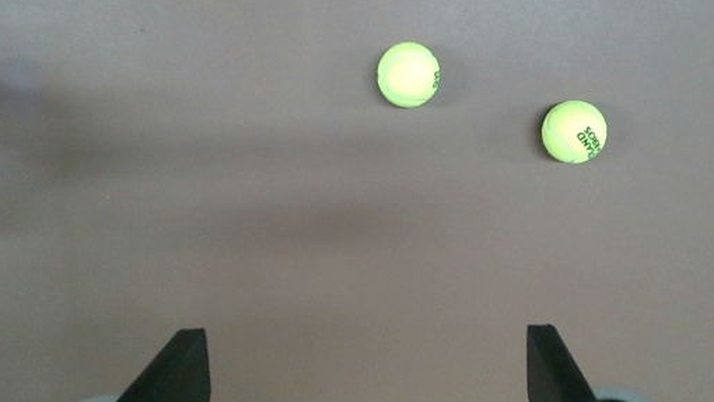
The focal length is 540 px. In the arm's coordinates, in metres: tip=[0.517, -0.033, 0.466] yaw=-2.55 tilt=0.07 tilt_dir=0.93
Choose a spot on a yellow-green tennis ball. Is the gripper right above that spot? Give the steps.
Yellow-green tennis ball: pixel (408, 76)
Going straight down, the gripper lands at: (416, 133)
Error right in the picture ~ -0.006 m
Error up in the picture ~ 0.067 m
Picture right, in the arm's axes = (cos(yaw), sin(yaw)) = (cos(-2.55), sin(-2.55)) = (-0.830, -0.558)
Picture up, in the arm's axes = (-sin(yaw), cos(yaw)) = (0.558, -0.830)
Move = error right * picture right + error up * picture up = -0.006 * (-0.830, -0.558) + 0.067 * (0.558, -0.830) = (0.042, -0.052) m
Goal = tip + move = (0.517, -0.033) + (0.042, -0.052) = (0.559, -0.085) m
Distance to move = sqrt(0.042**2 + (-0.052)**2) = 0.067 m
Lined up (within 0.02 m)? 0.067 >= 0.02, so no
